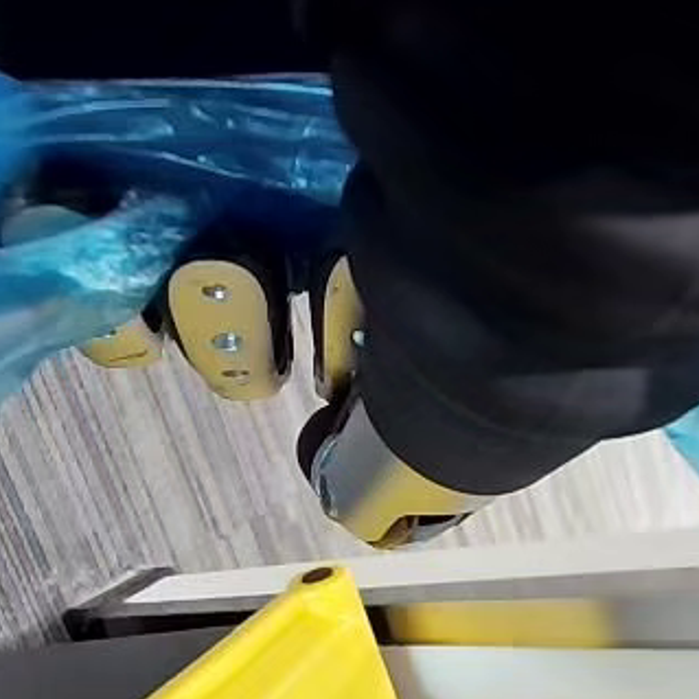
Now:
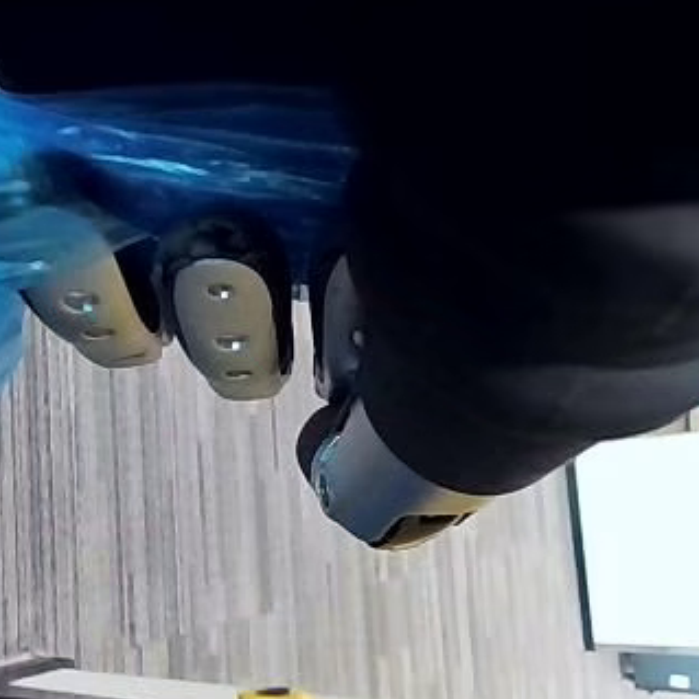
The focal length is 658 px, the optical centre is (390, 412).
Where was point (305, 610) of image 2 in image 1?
hidden
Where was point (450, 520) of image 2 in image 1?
on the gripper
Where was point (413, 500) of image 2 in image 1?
on the gripper
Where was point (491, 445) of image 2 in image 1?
on the gripper
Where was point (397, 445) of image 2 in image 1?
on the gripper
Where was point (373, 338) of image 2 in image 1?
on the gripper
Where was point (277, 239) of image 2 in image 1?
on the gripper
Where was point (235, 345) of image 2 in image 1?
on the gripper
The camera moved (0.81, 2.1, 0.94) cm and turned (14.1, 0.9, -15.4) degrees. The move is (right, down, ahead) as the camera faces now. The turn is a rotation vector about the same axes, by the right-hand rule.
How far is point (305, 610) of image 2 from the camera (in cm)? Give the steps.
Same point in image 1: hidden, so can't triangulate
Estimated depth ≈ 101.3 cm
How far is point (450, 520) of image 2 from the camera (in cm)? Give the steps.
Same point in image 1: it moves with the camera, so can't triangulate
Estimated depth ≈ 10.2 cm
